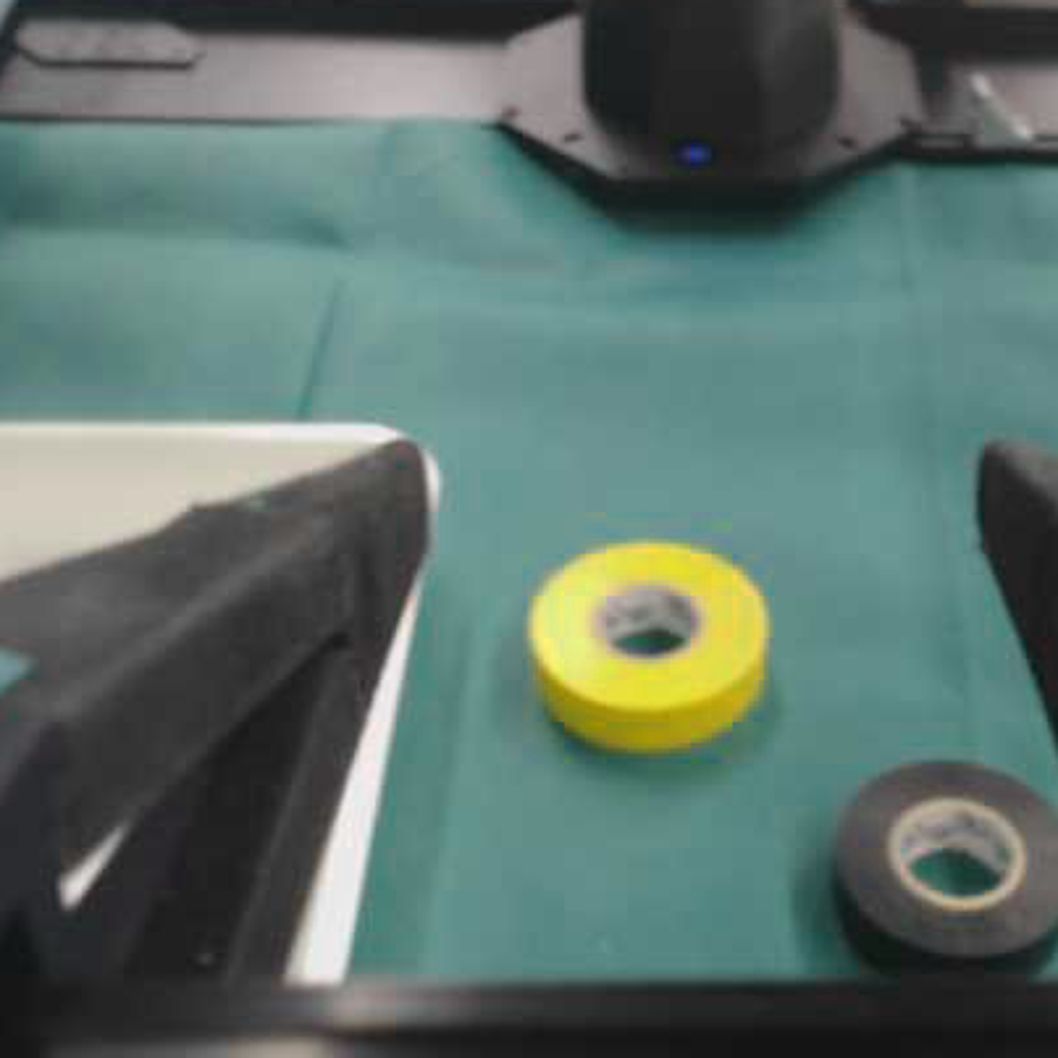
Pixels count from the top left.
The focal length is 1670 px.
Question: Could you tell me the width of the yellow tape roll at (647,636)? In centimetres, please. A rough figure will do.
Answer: Probably around 7cm.

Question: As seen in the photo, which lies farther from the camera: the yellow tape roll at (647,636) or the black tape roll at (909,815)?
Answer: The yellow tape roll is the more distant one.

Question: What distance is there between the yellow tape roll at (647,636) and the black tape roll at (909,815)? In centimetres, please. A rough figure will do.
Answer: Around 12cm, point to point.

